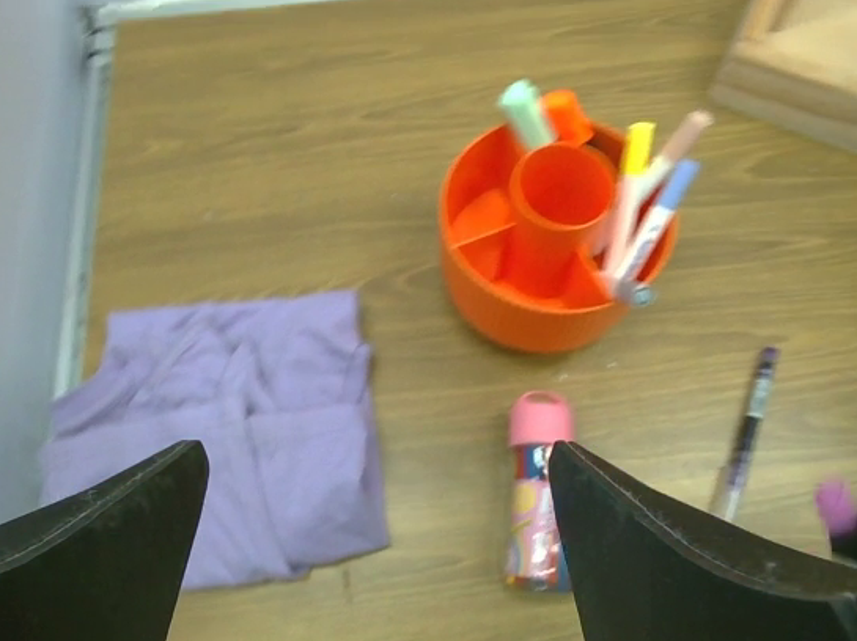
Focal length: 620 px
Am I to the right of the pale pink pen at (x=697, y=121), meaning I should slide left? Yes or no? No
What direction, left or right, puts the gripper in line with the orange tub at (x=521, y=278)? Right
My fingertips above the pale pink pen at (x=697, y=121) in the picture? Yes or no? No
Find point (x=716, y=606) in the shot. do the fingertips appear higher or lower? Higher
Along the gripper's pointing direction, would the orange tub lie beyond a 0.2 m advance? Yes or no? Yes
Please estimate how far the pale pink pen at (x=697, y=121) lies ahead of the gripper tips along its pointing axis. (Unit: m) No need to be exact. 0.26 m
